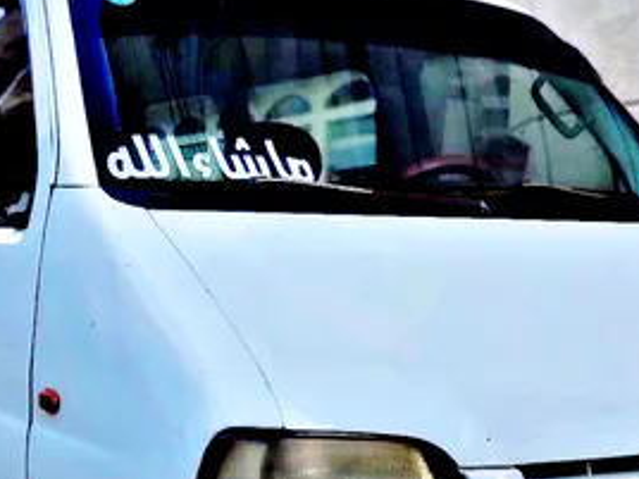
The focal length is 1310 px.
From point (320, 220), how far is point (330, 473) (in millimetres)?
623

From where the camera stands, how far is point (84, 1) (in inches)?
114

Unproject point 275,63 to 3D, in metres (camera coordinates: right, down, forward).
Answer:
(-0.10, -0.42, 3.09)

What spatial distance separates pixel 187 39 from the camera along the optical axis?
2943 mm

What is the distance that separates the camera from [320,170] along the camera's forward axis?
2835mm

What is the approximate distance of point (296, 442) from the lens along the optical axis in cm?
206

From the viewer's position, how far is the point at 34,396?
256cm

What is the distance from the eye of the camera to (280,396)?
2.05 m

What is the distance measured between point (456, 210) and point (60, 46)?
907 millimetres

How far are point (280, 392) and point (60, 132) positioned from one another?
88 centimetres

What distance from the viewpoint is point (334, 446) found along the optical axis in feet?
6.79

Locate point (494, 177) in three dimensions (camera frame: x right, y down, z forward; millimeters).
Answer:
(417, -147, 3103)

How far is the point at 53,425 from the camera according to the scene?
8.13ft

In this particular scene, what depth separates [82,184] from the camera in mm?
2541

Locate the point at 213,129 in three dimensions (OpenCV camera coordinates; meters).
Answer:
(-0.22, -0.23, 2.79)

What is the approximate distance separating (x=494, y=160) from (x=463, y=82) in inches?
11.6
